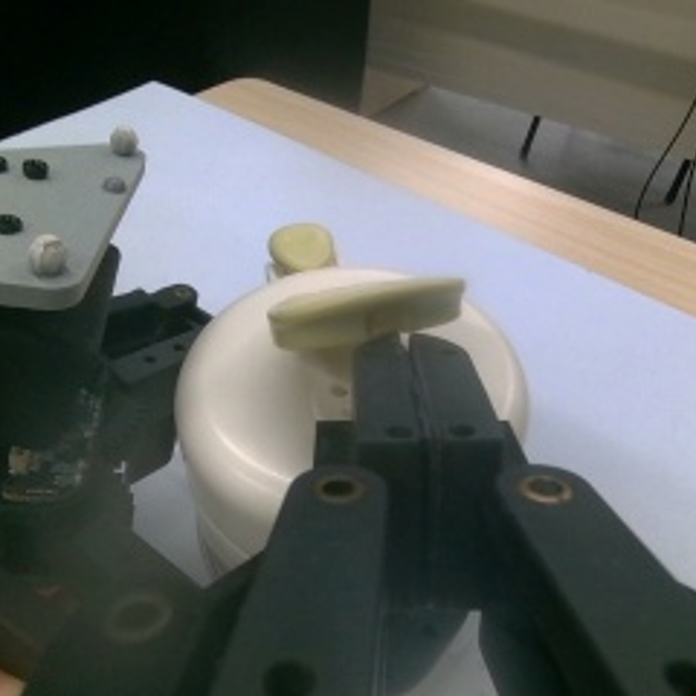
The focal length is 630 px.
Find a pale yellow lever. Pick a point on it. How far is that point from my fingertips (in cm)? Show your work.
Where the fingertips would meet: pixel (399, 384), depth ≈ 11.2 cm
Pale yellow lever: pixel (366, 311), depth ≈ 10.0 cm
Ahead = object depth − fingertip depth = 10.0 − 11.2 = -1.2 cm
Right of the fingertips ≈ -0.6 cm
Down from the fingertips ≈ -1.2 cm
Distance = √(ahead² + right² + down²) = √((-1.2)² + (-0.6)² + (-1.2)²) = 1.8 cm
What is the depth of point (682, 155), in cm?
129.6
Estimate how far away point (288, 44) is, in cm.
114.4
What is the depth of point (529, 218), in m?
0.425
